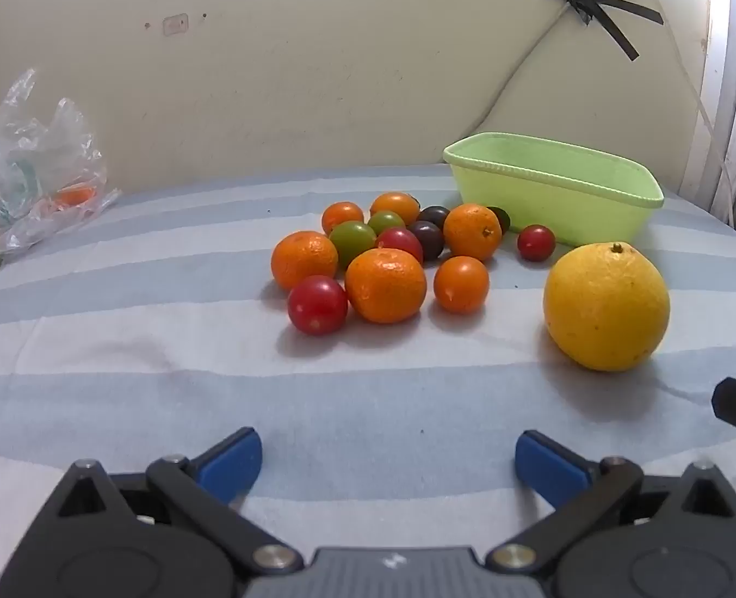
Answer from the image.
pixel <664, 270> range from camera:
0.255 metres
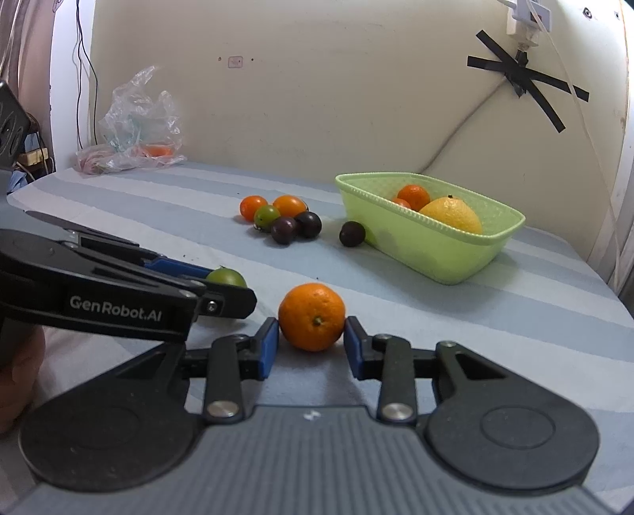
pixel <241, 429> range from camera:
0.050 metres
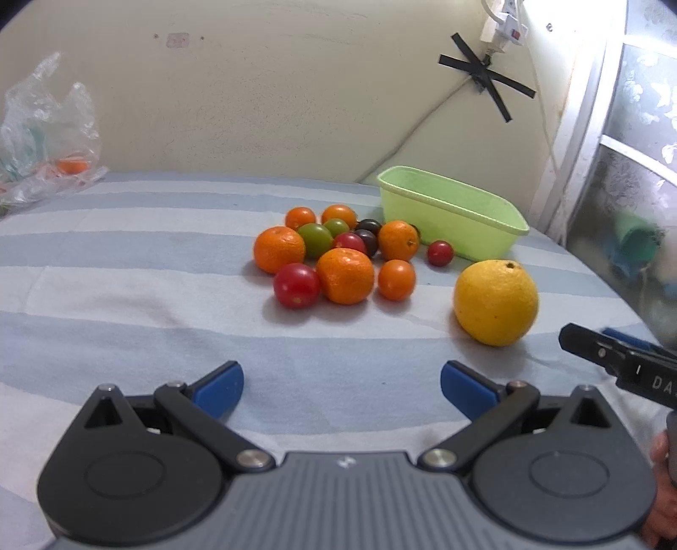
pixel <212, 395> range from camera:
0.107 metres
